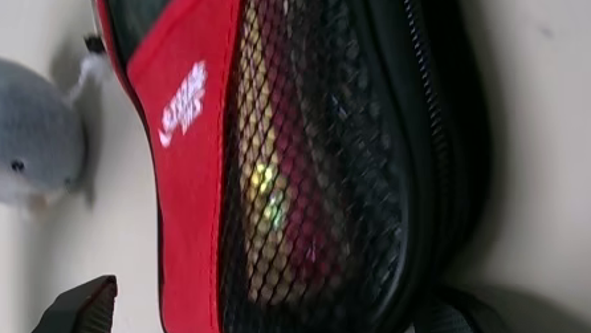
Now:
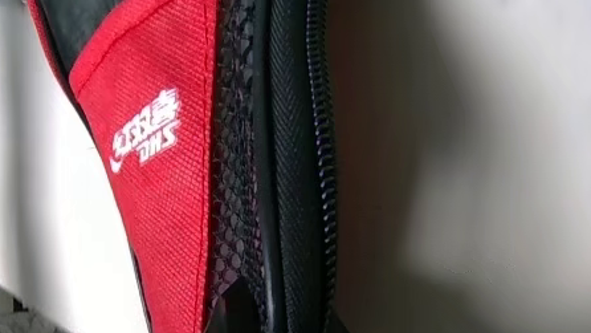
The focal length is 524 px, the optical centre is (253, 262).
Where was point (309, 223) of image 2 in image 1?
moved
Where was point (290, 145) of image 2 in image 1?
moved
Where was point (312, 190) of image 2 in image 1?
moved
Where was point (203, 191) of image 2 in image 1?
moved
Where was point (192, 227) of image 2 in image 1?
moved
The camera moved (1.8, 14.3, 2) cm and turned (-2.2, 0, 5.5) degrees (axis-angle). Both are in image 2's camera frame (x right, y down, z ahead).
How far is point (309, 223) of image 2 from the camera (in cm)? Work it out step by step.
In image 1: it moved, so can't triangulate
Depth ≈ 9.0 cm
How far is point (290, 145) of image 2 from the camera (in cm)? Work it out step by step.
In image 1: it moved, so can't triangulate
Depth ≈ 9.0 cm
